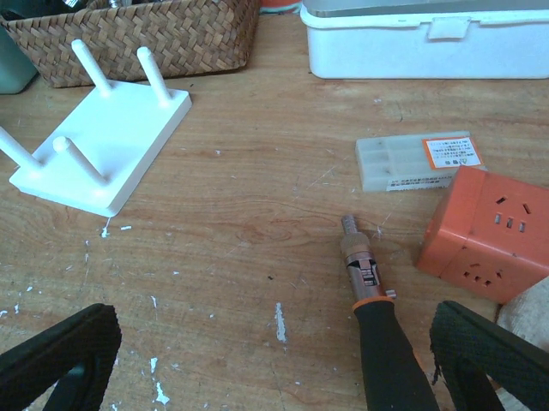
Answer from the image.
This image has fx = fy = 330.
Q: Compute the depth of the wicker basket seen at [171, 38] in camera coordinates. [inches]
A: Approximately 13.8 inches.
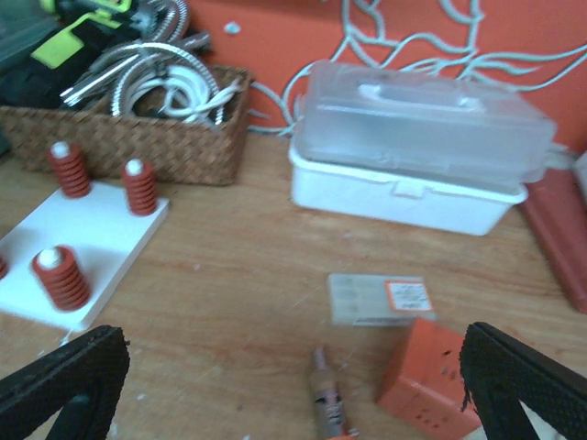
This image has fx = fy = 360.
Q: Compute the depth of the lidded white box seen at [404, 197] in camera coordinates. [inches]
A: Approximately 15.9 inches.
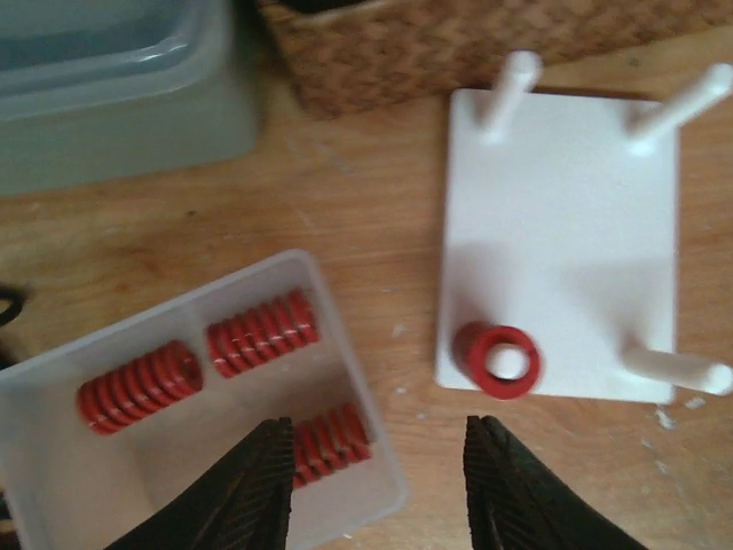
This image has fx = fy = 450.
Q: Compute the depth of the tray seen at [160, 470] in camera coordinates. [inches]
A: Approximately 9.5 inches.
